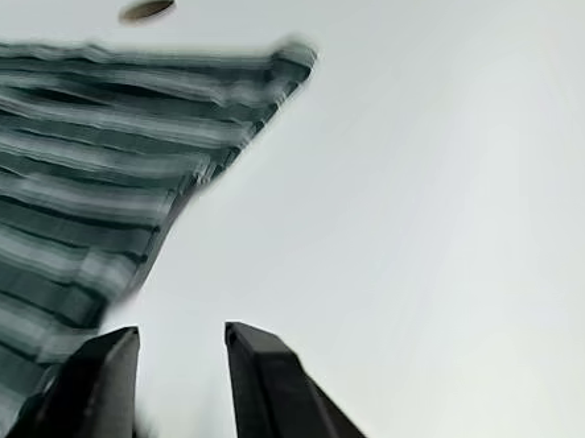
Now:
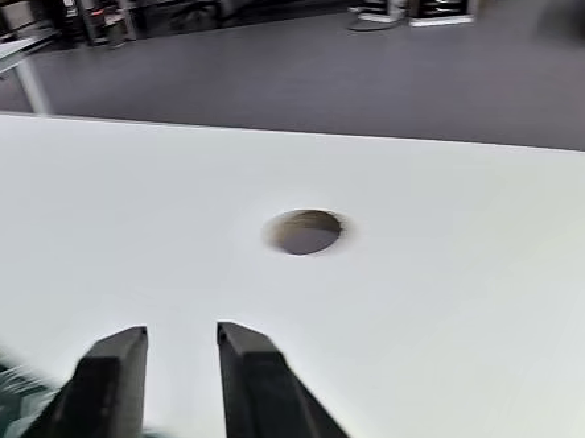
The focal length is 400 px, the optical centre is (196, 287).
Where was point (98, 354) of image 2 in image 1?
on the gripper
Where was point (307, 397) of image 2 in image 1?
on the gripper
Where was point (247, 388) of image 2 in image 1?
on the gripper
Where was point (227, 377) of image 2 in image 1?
on the gripper
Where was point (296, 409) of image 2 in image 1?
on the gripper
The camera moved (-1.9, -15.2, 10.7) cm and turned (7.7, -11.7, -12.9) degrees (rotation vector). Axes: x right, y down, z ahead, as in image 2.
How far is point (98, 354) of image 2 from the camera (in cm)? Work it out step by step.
Same point in image 1: it moves with the camera, so can't triangulate
Depth by eye ≈ 7.9 cm
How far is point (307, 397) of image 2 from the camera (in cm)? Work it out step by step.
Same point in image 1: it moves with the camera, so can't triangulate
Depth by eye ≈ 6.8 cm
